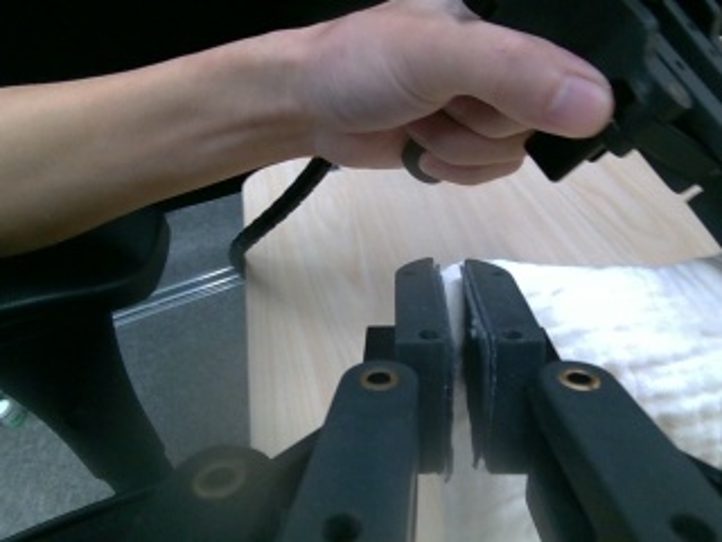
**which one is more distant the spot at pixel (678,46) or the spot at pixel (118,249)**
The spot at pixel (118,249).

**Which is closer to where the photo was taken from, the spot at pixel (39,409) or the spot at pixel (109,254)?**
The spot at pixel (109,254).

**What's the camera depth reading for the spot at pixel (691,129) in cm? Roughly is fine.**
About 12 cm.

**the spot at pixel (219,114) or the spot at pixel (348,477) nearer to camera**
The spot at pixel (348,477).

**What's the spatial distance between the spot at pixel (219,114) and the spot at pixel (348,477) in cm? Roughly is fine.**
About 18 cm.

